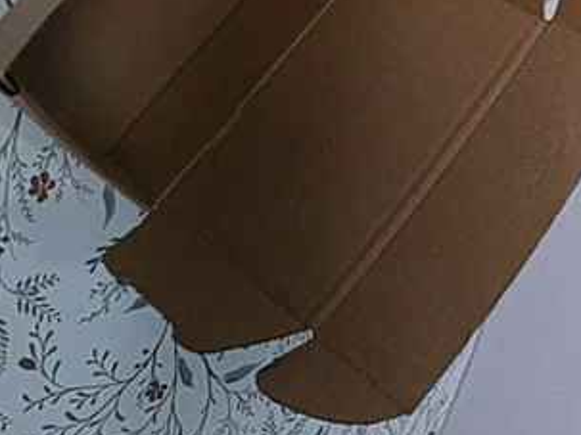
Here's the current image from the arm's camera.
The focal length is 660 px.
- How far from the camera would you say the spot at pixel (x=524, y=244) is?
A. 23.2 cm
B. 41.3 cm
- A. 23.2 cm
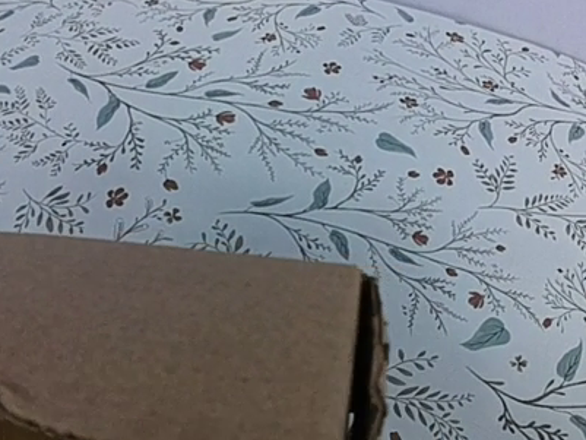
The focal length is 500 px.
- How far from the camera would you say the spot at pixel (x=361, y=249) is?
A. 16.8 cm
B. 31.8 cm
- B. 31.8 cm
